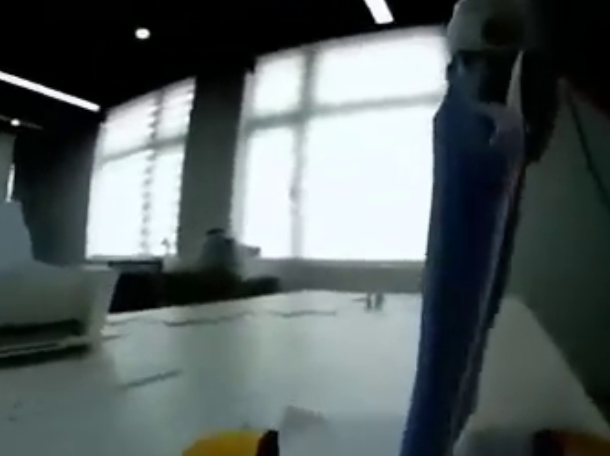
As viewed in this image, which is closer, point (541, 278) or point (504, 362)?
point (504, 362)

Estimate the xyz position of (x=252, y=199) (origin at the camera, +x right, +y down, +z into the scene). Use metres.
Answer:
(-0.425, -0.228, 3.104)

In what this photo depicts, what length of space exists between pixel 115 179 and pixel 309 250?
2607 mm

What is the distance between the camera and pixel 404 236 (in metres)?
2.506

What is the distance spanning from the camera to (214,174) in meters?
3.276

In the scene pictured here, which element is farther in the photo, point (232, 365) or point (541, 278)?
point (541, 278)

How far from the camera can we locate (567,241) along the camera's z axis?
1897 millimetres

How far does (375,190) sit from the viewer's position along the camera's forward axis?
2.637m

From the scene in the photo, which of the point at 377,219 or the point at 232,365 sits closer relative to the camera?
the point at 232,365

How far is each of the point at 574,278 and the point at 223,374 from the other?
2145 millimetres

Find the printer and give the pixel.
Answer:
[19, 301]

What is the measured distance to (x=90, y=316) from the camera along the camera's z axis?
703mm

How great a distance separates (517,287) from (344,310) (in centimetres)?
134.8

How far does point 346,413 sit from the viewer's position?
1.280 ft

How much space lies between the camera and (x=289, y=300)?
1647 mm

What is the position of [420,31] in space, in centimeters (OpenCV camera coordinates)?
(80.6, -153.2, 260.6)

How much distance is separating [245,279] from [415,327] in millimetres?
1694

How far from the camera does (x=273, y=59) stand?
10.471ft
